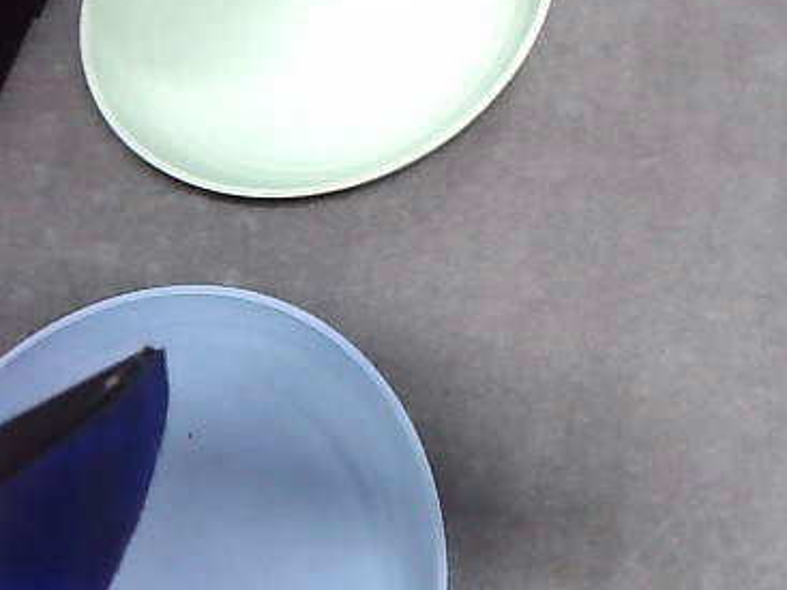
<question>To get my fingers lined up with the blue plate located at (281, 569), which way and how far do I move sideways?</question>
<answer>Centering the tool tip on the blue plate located at (281, 569) calls for a sideways translation of 71 millimetres left.</answer>
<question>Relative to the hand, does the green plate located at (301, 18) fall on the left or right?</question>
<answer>Relative to the end effector, the green plate located at (301, 18) falls on the left.</answer>
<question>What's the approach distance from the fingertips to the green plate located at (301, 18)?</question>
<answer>The gripper's remaining advance to be level with the green plate located at (301, 18) is 302 millimetres.</answer>
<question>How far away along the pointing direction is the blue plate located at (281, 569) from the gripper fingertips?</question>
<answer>The forward offset of the blue plate located at (281, 569) from the gripper's fingertips along the gripper's axis is 145 millimetres.</answer>
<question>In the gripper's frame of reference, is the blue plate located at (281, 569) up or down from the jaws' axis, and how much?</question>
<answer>In the eye-in-hand camera, the up/down gap between the gripper's aim and the blue plate located at (281, 569) is 164 millimetres down.</answer>
